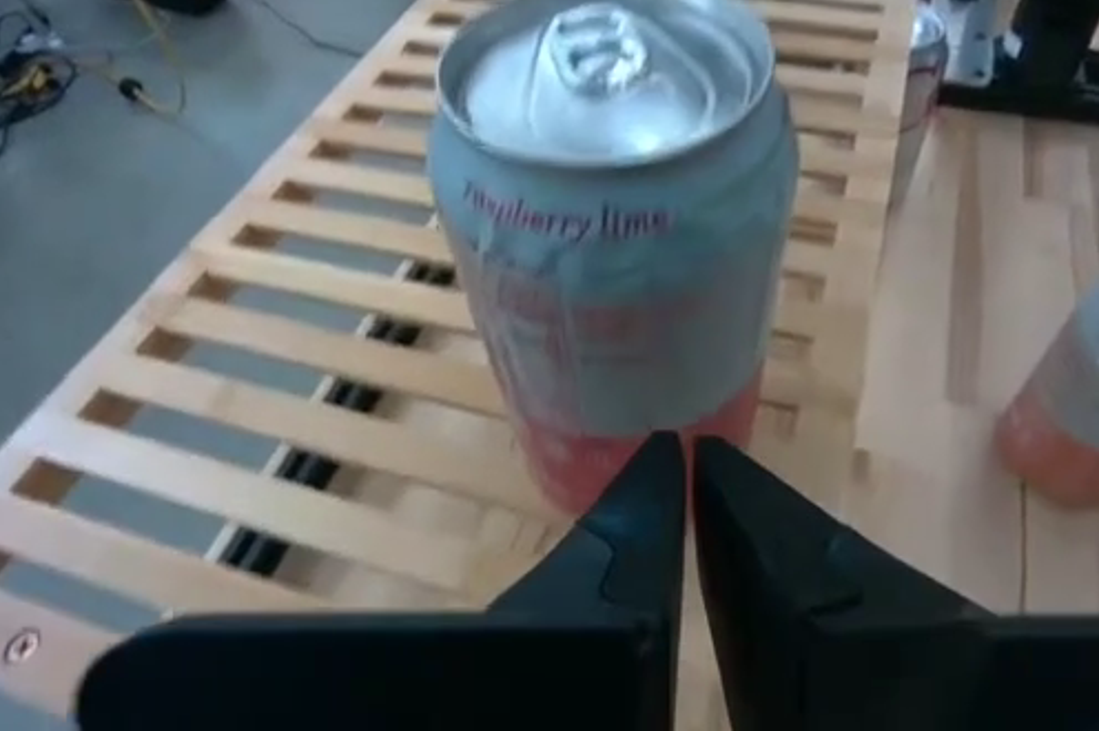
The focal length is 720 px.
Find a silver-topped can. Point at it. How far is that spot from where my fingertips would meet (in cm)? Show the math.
Where the fingertips would meet: pixel (689, 464), depth ≈ 11.0 cm
Silver-topped can: pixel (929, 56), depth ≈ 40.6 cm
Forward = object depth - fingertip depth = 40.6 - 11.0 = 29.6 cm
Right of the fingertips ≈ 16.5 cm
Down from the fingertips ≈ -18.0 cm
Total distance = √(forward² + right² + down²) = √(29.6² + 16.5² + (-18.0)²) = 38.4 cm
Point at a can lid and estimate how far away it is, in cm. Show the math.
Position in the image: (612, 67)
Edges: (439, 71), (772, 71)
Size in pixels = 772 - 439 = 333 px
True size ≈ 5.3 cm
Distance from the camera = focal length × true size / size in pixels = 720 × 5.3 / 333 = 11.5 cm
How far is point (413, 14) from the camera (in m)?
0.371
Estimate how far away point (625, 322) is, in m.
0.119
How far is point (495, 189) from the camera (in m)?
0.107
